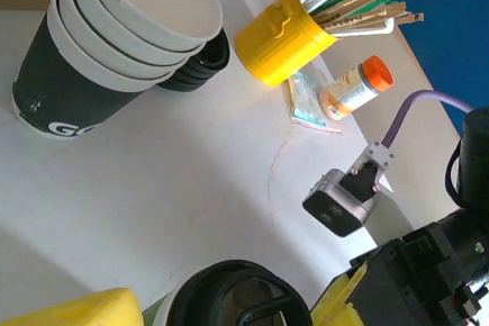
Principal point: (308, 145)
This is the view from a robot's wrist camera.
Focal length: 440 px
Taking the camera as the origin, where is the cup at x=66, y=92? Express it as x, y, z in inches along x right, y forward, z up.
(-6.2, 11.3, 1.4)
